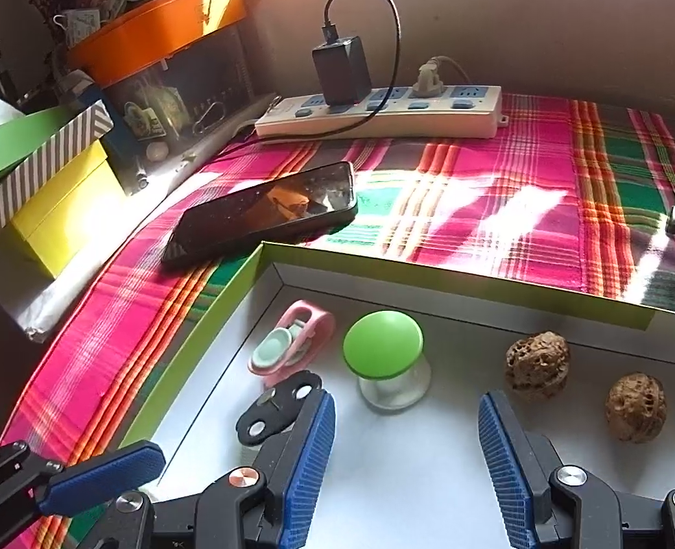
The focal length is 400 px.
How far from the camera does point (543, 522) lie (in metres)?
0.06

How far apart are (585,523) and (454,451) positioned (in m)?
0.10

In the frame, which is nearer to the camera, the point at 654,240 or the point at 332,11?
the point at 654,240

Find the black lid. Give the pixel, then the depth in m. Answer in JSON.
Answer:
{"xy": [275, 408], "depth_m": 0.165}

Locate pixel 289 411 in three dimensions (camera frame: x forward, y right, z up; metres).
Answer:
(0.158, -0.021, -0.056)

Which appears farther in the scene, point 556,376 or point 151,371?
point 151,371

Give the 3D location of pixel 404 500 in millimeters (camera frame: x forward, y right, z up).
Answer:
(139, 24, -90)

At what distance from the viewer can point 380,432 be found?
16.3cm

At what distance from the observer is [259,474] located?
0.08m

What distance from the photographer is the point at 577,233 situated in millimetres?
213

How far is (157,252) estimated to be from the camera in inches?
12.85

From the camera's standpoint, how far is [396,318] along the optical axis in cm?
16.6

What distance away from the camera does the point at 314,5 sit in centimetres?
46.2

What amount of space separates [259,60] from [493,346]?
1.853ft

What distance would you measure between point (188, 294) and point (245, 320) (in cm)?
7.8

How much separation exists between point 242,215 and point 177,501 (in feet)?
0.82

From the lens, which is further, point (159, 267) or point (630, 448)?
point (159, 267)

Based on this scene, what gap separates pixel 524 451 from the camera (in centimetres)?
7.8
